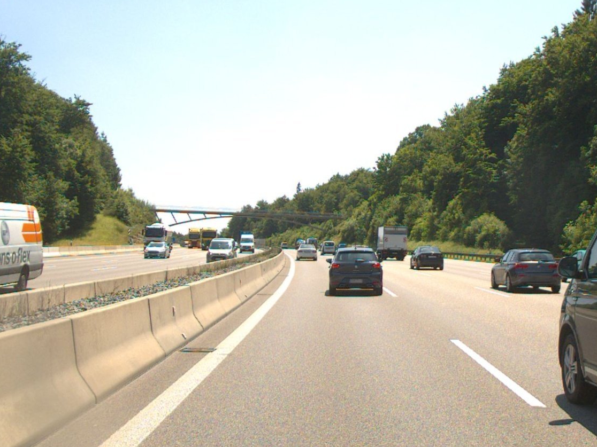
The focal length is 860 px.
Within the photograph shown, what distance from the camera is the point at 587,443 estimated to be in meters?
6.65

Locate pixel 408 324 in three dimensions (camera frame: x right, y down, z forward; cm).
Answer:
(217, 190, 1688)

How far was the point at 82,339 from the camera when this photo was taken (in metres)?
8.68

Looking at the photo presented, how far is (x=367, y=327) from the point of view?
642 inches

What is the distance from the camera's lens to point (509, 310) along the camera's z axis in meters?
20.5

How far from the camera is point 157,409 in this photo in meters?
8.20

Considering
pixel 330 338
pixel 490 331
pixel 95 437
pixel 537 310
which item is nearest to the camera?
pixel 95 437

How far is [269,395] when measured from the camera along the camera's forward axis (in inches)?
351

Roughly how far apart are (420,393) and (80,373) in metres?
3.41

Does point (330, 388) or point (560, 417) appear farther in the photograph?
point (330, 388)

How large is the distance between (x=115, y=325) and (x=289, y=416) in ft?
9.83

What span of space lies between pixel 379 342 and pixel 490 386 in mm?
4622

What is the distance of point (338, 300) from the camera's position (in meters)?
24.3

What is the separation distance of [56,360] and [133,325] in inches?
118

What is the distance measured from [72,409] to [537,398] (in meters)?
4.51

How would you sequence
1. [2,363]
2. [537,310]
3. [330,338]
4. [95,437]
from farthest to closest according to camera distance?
[537,310] > [330,338] > [95,437] > [2,363]

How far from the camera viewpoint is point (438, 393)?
9.05 metres

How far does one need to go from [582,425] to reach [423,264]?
45.4 m

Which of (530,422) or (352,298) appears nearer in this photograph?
(530,422)

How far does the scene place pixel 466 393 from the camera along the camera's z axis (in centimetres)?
895

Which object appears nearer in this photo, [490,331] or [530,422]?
[530,422]

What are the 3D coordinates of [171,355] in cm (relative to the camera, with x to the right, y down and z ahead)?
(-178, 178, 1225)

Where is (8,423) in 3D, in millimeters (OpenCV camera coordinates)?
(-2106, 1391, 6418)
